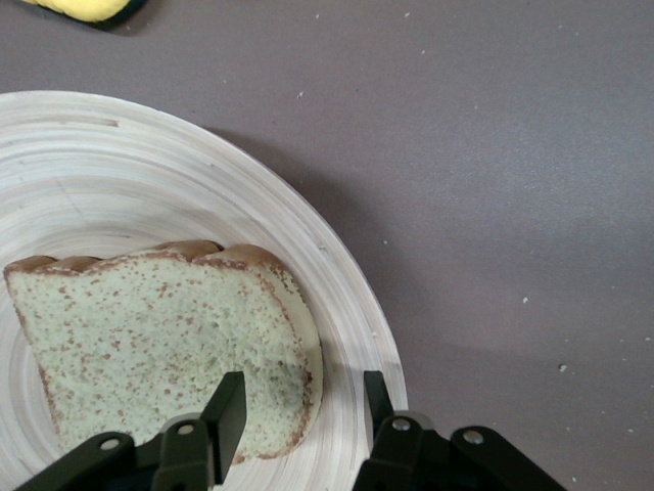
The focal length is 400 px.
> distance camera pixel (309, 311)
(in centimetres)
17.6 centimeters
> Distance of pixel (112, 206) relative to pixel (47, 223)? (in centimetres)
3.7 centimeters
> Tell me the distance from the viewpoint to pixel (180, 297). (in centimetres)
17.3 centimeters
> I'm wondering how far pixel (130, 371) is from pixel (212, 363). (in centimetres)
4.0 centimeters
